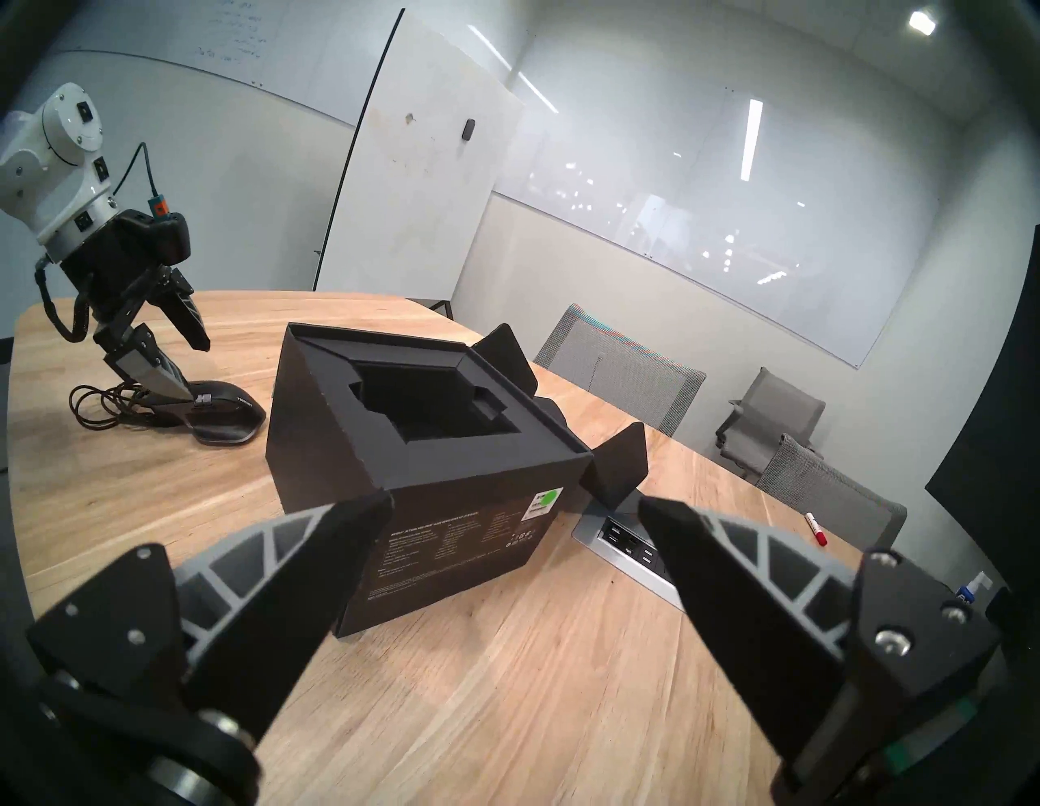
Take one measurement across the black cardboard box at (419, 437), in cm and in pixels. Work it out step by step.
Physical size ≈ 26.7 cm
Edge pixels: (377, 332), (479, 583)
Size in pixels = √((479 − 377)² + (583 − 332)²) = 271 px
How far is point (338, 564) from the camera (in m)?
0.084
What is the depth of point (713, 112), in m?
2.201
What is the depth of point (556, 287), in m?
2.839
